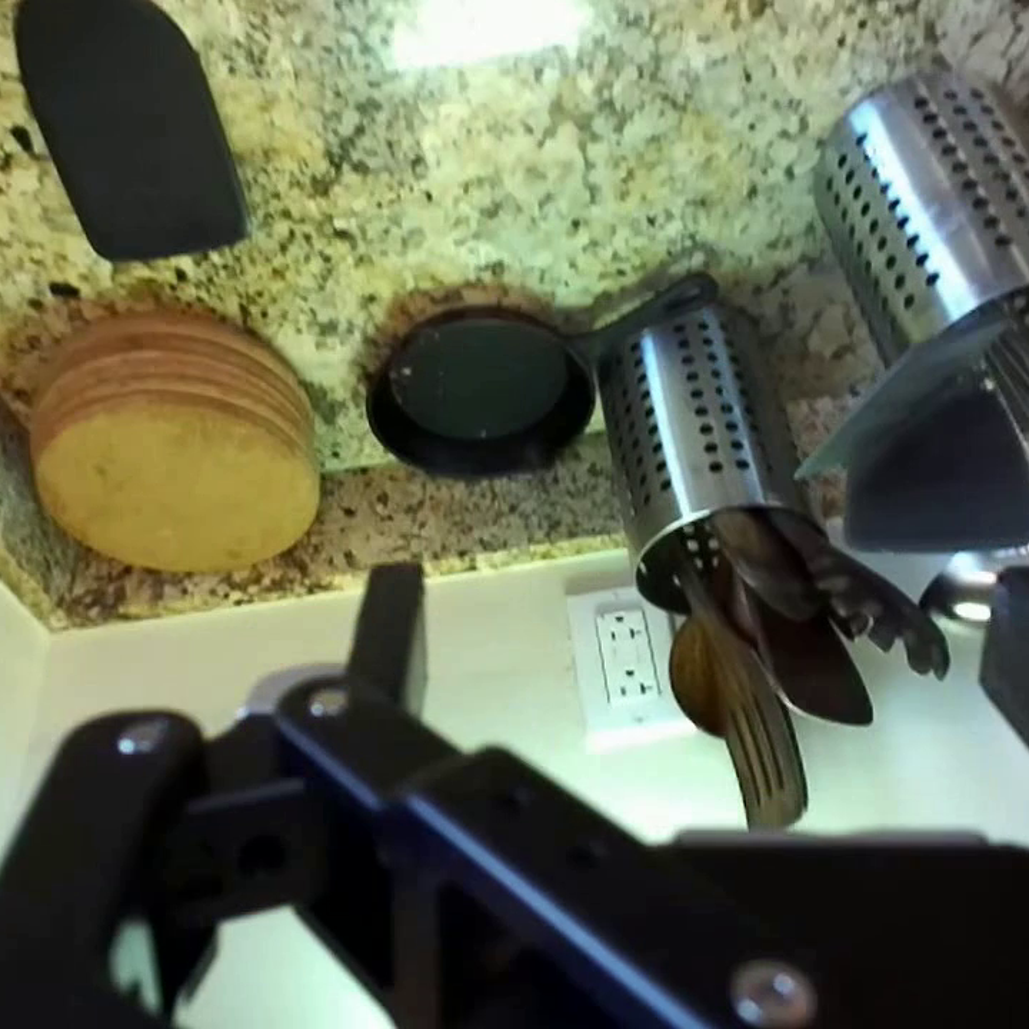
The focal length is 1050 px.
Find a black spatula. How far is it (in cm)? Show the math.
Pixel: (112, 73)
Edges: (47, 149), (211, 93)
Size in pixels = √((211 - 47)² + (149 - 93)²) = 173 px
Actual size ≈ 9.7 cm
Distance from the camera = focal length × actual size / size in pixels = 1050 × 9.7 / 173 = 58.9 cm
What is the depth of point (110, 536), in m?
0.723
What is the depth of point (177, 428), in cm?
64.9
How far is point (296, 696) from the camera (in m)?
0.115
